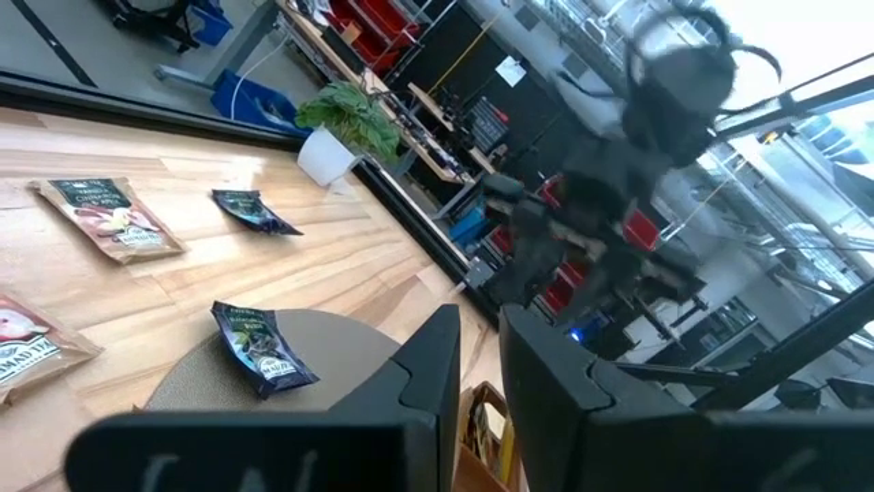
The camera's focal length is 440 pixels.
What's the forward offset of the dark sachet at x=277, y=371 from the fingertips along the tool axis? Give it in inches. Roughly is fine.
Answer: About 6in
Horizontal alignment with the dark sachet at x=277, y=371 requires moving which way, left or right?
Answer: Left
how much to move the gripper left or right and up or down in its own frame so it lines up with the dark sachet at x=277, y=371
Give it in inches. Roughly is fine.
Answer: 5in left / 5in down
